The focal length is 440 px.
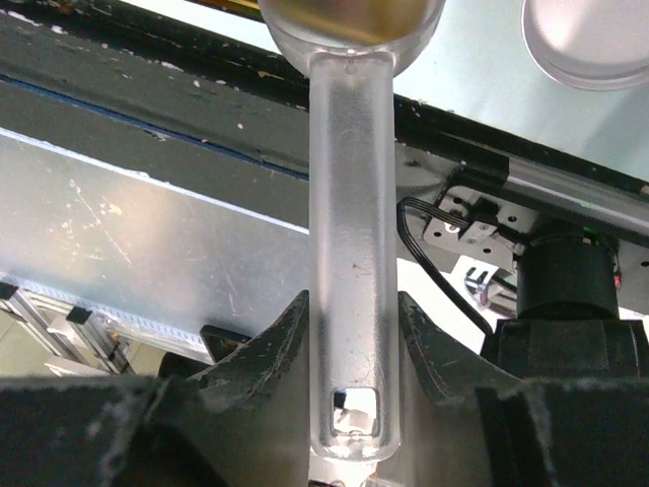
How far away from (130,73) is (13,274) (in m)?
0.523

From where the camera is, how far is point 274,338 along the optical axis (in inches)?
3.91

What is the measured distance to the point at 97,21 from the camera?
0.293m

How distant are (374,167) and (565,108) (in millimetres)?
172

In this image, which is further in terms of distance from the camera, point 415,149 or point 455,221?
point 455,221

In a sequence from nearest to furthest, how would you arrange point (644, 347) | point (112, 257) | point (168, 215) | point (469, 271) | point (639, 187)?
point (644, 347)
point (639, 187)
point (469, 271)
point (168, 215)
point (112, 257)

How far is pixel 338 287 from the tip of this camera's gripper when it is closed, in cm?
3.2

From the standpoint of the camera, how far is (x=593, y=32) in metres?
0.198

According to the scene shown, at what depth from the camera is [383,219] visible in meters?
0.121

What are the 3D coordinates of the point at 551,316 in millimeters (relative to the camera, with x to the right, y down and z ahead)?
(144, 46, 266)

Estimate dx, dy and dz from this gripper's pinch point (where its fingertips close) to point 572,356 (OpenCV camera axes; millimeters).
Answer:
(117, 40, 66)

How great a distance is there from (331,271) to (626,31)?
191mm

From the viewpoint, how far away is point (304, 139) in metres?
0.307

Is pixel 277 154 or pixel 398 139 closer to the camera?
pixel 398 139

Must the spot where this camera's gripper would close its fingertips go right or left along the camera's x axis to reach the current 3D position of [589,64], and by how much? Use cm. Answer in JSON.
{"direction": "right", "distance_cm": 12.3}

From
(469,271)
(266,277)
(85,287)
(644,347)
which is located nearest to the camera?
(644,347)

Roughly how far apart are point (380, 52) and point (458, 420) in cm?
11.4

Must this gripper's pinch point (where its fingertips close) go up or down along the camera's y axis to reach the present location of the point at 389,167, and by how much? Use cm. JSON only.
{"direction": "up", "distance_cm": 4.0}

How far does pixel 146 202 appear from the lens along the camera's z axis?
42.2 centimetres

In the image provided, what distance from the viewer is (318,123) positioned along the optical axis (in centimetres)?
12.9

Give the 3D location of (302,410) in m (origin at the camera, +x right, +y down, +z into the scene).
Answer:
(-0.005, 0.037, 0.098)

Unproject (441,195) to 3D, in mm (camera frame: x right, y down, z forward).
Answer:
(84, -35, 307)

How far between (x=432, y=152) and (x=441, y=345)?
0.215 meters

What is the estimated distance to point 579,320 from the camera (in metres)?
0.254

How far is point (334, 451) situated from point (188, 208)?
33.4 cm

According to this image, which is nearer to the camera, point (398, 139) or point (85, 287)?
point (398, 139)

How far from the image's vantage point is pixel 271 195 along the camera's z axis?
14.12 inches
